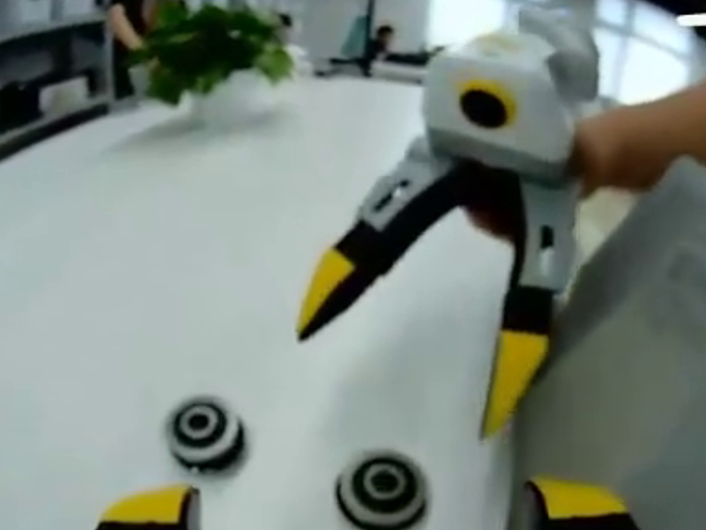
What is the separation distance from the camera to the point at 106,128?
0.864 metres

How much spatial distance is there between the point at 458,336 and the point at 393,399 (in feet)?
0.266

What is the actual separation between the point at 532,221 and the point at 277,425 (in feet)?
0.574

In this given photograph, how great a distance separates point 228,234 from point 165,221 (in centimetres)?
9.1

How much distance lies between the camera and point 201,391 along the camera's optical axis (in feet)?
0.734

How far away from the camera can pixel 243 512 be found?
0.530 ft

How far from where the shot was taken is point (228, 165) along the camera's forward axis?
57.0 cm

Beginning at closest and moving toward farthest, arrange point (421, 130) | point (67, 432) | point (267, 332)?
point (67, 432), point (267, 332), point (421, 130)

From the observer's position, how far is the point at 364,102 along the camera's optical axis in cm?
112.0

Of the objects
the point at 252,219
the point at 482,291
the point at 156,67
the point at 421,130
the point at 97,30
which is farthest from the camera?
the point at 97,30

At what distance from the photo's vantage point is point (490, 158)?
187mm

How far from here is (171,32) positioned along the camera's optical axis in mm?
636

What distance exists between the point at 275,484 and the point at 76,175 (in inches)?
25.63

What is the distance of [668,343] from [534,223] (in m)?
0.117

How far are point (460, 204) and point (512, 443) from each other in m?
0.145

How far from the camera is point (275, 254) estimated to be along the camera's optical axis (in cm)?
36.2

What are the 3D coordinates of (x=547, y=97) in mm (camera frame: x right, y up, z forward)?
(80, 72, 141)

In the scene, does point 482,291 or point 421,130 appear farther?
point 421,130

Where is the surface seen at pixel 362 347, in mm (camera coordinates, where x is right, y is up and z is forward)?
(6, -57, 269)

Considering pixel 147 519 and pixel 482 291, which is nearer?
pixel 147 519

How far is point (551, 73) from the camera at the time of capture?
140 mm

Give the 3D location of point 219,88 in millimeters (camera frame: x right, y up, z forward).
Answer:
(-270, 368, 721)

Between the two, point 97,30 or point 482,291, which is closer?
point 482,291
